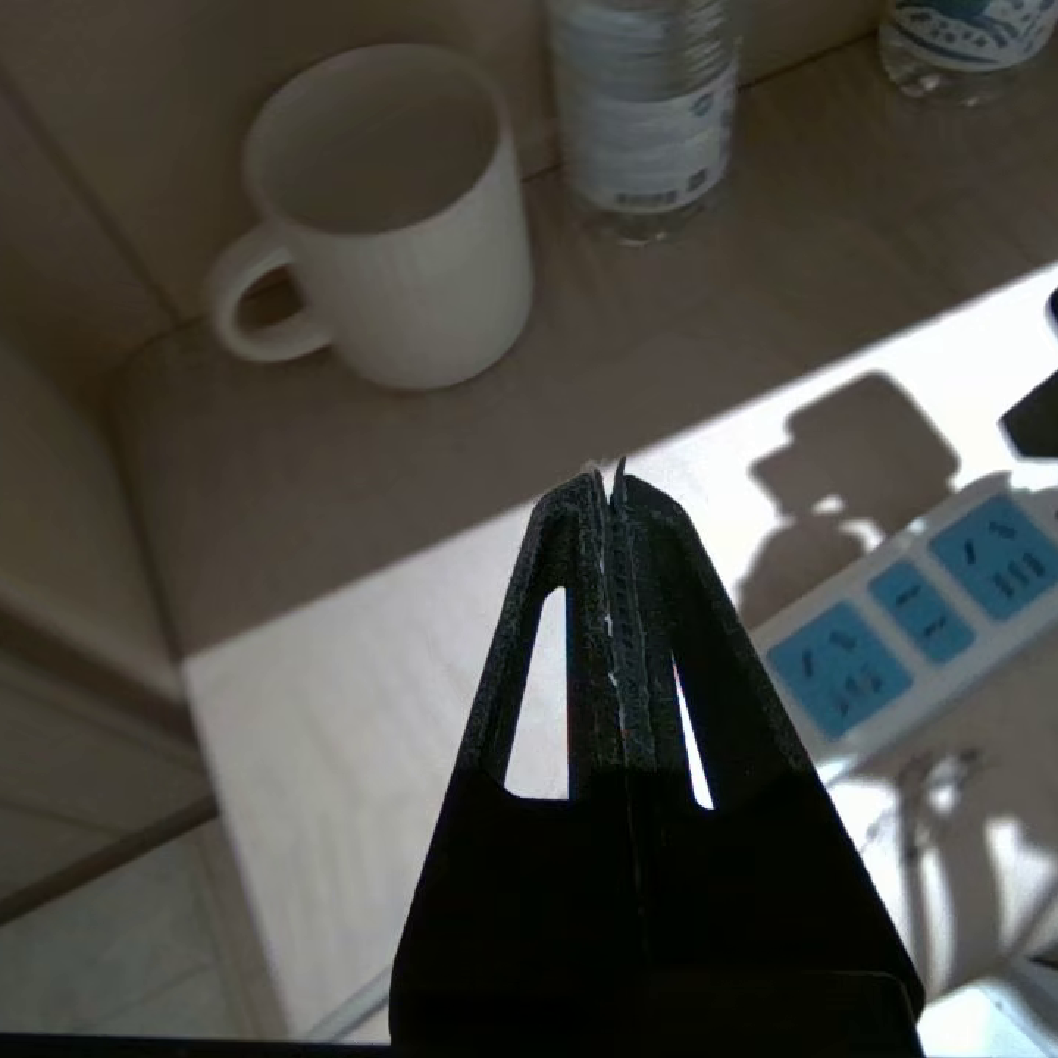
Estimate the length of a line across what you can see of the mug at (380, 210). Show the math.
True span ≈ 11.3 cm
Endpoints: (246, 185), (526, 239)
Apparent span = √((526 − 246)² + (239 − 185)²) = 285 px
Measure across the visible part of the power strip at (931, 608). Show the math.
True span ≈ 5.7 cm
Endpoints: (886, 540), (979, 678)
Apparent span = √((979 − 886)² + (678 − 540)²) = 166 px
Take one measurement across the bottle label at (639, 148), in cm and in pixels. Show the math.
True span ≈ 7.4 cm
Endpoints: (567, 165), (731, 129)
Apparent span = √((731 − 567)² + (165 − 129)²) = 168 px
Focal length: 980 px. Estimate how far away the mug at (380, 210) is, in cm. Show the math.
Distance = focal length × true span / apparent span = 980 × 11.3 / 285 = 38.9 cm
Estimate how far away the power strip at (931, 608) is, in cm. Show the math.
Distance = focal length × true span / apparent span = 980 × 5.7 / 166 = 33.7 cm
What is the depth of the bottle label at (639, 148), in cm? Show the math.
Distance = focal length × true span / apparent span = 980 × 7.4 / 168 = 43.2 cm
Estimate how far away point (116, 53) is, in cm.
36.1
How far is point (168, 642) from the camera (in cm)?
41.7
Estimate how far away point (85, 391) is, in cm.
47.3
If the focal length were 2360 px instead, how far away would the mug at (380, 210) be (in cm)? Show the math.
Distance = focal length × true span / apparent span = 2360 × 11.3 / 285 = 93.6 cm
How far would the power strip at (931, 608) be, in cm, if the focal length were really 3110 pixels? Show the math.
Distance = focal length × true span / apparent span = 3110 × 5.7 / 166 = 106.8 cm
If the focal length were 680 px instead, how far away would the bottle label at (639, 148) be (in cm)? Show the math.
Distance = focal length × true span / apparent span = 680 × 7.4 / 168 = 30.0 cm
